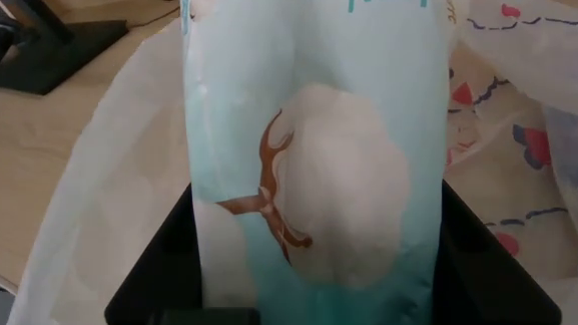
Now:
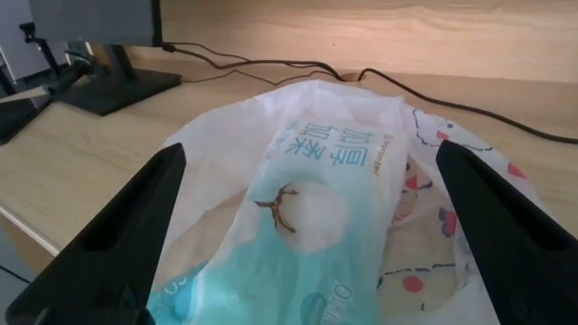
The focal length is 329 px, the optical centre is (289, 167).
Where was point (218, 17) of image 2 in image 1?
out of view
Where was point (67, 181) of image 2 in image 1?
[21, 191]
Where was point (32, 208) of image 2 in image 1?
out of view
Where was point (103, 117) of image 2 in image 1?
[46, 96]
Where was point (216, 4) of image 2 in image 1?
out of view
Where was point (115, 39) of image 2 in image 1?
out of view
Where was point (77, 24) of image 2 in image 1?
out of view
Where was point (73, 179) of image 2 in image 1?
[27, 186]
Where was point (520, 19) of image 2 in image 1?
out of view
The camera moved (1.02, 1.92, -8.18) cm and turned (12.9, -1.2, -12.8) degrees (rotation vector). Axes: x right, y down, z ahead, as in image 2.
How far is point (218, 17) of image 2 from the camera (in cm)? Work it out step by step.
Same point in image 1: out of view, so can't triangulate
Estimated depth ≈ 64.7 cm
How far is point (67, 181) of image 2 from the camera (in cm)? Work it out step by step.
Same point in image 1: (21, 191)
Lens distortion: small
Corrected for the turn = (21, 191) rotated by (-12.9, 1.2, 12.8) degrees = (20, 205)
Parallax in x = 20 − 67 = -47 px
Pixels from centre = 20 − 289 = -269 px
Depth = (focal length × move right − pixels from centre × move ahead) ÷ parallax = (329 × 1.02 − (-269) × (-8.18)) ÷ (-47) = (335.58 − 2200.42) ÷ (-47) = -1864.84 ÷ (-47) = 39.7 cm
